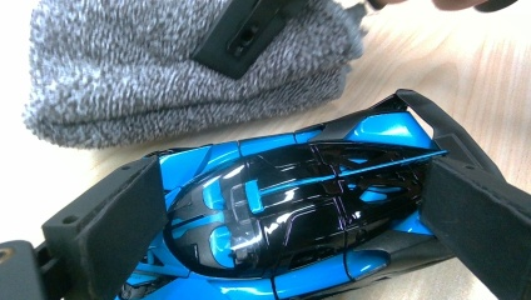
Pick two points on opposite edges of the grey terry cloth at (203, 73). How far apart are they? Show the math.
Physical size ≈ 13.7 cm
Endpoints: (31, 73), (346, 73)
Size in the image = 346 − 31 = 315 px
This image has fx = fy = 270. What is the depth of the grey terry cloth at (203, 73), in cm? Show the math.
Distance from the camera = focal length × physical size ÷ size in the image = 270 × 13.7 ÷ 315 = 11.7 cm
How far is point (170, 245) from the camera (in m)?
0.089
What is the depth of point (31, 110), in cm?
10.6
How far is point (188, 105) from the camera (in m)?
0.122
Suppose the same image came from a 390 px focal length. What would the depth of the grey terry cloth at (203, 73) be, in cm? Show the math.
Distance from the camera = focal length × physical size ÷ size in the image = 390 × 13.7 ÷ 315 = 17.0 cm
